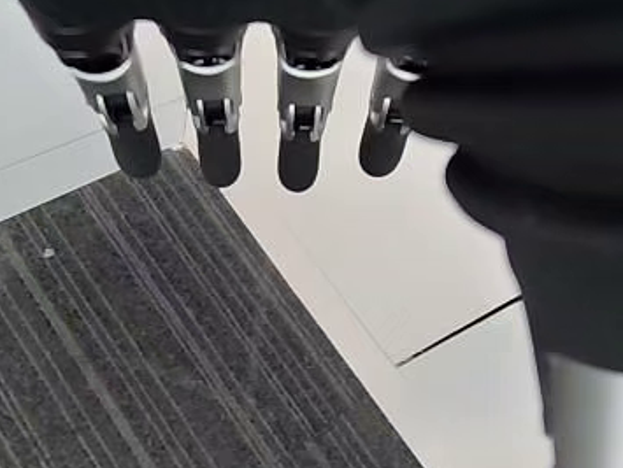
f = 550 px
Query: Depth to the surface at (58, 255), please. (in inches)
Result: roughly 26.1 inches
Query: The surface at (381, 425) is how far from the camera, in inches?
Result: roughly 26.4 inches
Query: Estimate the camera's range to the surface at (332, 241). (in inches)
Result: roughly 23.6 inches
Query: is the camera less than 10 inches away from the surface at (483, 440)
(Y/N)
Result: N
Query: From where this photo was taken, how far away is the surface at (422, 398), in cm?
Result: roughly 59.1 centimetres
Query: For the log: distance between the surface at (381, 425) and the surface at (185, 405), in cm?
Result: roughly 24.6 centimetres
